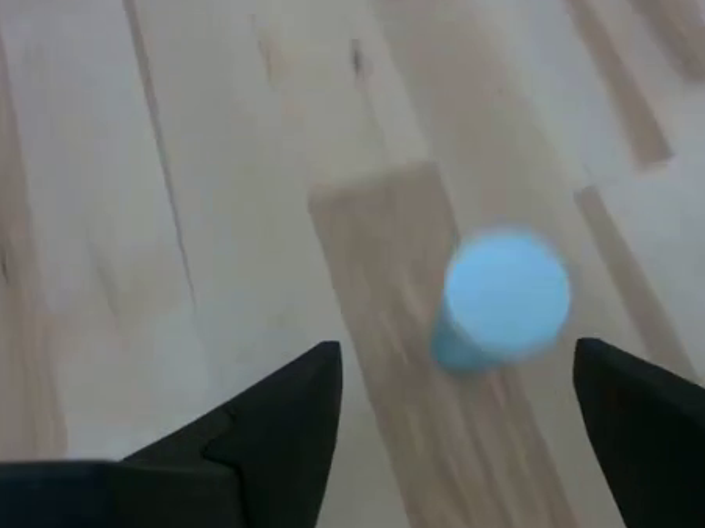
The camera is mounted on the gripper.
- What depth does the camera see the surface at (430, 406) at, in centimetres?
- 16 centimetres
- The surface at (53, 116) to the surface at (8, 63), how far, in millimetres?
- 30 millimetres
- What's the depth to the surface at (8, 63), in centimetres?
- 20 centimetres
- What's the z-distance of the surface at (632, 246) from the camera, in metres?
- 0.17 metres
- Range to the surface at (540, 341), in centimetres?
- 10 centimetres
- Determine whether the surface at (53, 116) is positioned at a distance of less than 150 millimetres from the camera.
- No
